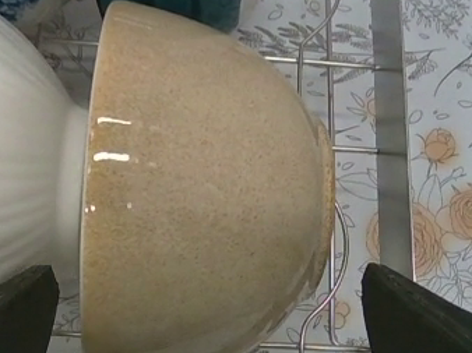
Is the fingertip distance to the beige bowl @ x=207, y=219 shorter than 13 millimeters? no
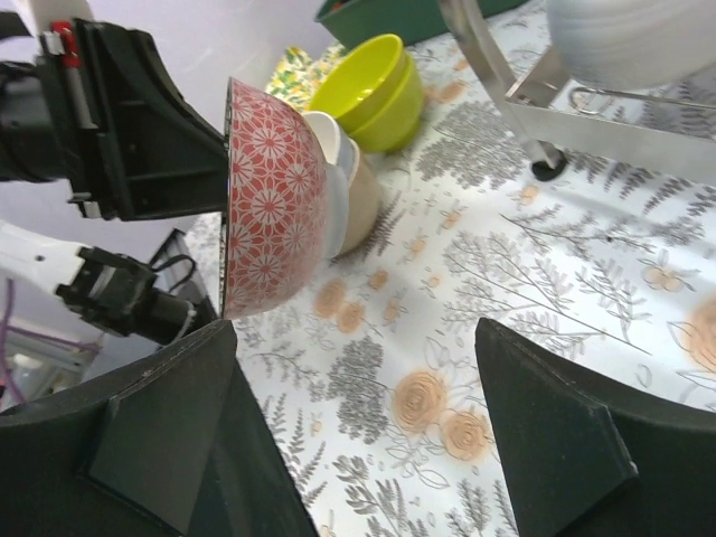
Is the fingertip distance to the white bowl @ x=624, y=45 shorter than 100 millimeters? no
